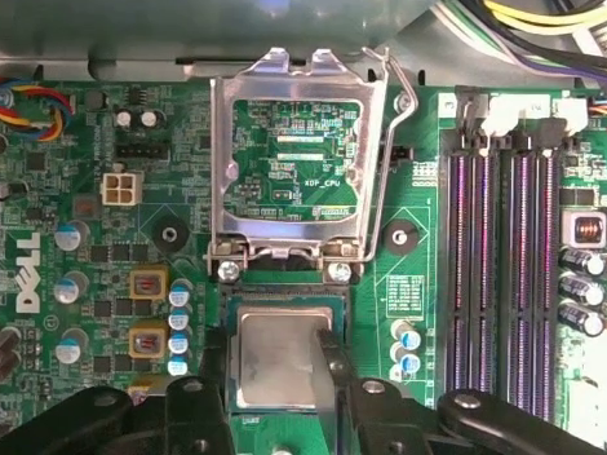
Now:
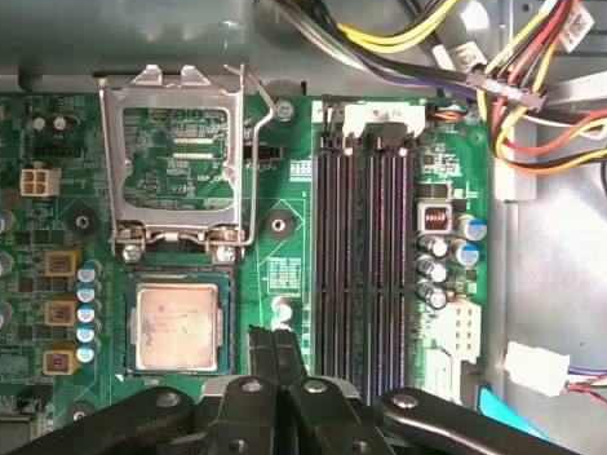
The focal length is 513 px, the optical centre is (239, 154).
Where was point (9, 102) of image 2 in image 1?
[82, 93]
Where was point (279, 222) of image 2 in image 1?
[400, 234]
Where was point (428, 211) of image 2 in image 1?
[578, 221]
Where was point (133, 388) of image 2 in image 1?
[230, 428]
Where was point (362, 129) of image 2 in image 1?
[512, 126]
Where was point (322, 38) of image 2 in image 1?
[456, 18]
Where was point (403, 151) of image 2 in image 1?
[547, 152]
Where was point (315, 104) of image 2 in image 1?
[442, 96]
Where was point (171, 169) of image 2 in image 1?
[273, 173]
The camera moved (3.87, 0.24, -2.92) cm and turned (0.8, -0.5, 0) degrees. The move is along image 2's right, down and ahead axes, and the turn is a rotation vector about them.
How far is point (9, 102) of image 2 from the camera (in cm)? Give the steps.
Same point in image 1: (82, 93)
Lens distortion: small
Without the rotation = (82, 93) rotated by (-0.8, 0.5, 0) degrees = (87, 100)
Shift in x = 87 - 9 = 78 px
Pixels from centre = 87 - 239 = -152 px
Depth = (focal length · move right - pixels from centre · move ahead) / shift = (513 · 3.87 - (-152) · (-2.92)) / 78 = (1985.31 - 443.84) / 78 = 1541.47 / 78 = 19.8 cm
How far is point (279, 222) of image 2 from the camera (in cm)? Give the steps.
Same point in image 1: (400, 234)
Lens distortion: small
Without the rotation = (400, 234) rotated by (-0.8, 0.5, 0) degrees = (405, 242)
Shift in x = 405 - 279 = 126 px
Pixels from centre = 405 - 239 = 166 px
Depth = (focal length · move right - pixels from centre · move ahead) / shift = (513 · 3.87 - 166 · (-2.92)) / 126 = (1985.31 - (-484.72)) / 126 = 2470.03 / 126 = 19.6 cm
